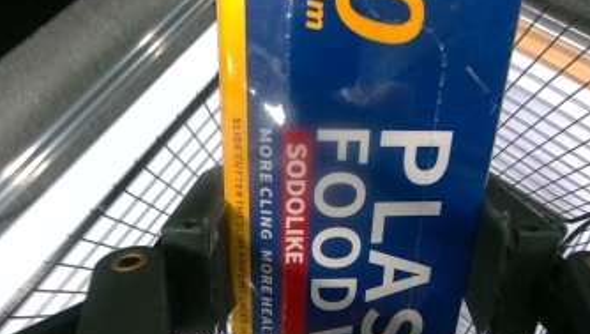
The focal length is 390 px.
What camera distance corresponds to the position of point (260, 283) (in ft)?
0.235

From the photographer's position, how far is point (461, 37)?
61 millimetres

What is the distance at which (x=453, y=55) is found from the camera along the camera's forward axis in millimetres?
62

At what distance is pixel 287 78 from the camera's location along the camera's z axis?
0.206ft

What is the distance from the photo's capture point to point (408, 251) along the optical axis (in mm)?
69

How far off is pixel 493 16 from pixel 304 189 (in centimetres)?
4.1

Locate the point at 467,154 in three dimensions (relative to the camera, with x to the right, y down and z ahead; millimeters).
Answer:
(30, -2, 65)

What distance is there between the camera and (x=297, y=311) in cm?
7.3

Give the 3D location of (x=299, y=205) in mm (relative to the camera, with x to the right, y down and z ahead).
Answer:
(1, 7, 68)

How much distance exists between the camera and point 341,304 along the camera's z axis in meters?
0.072

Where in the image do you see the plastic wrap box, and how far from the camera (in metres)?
(370, 167), 0.066 metres

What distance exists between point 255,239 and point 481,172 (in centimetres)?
4.2

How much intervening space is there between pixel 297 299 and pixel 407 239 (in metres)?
0.023

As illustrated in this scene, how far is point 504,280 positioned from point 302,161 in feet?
0.128

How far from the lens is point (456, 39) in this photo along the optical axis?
6.1 centimetres
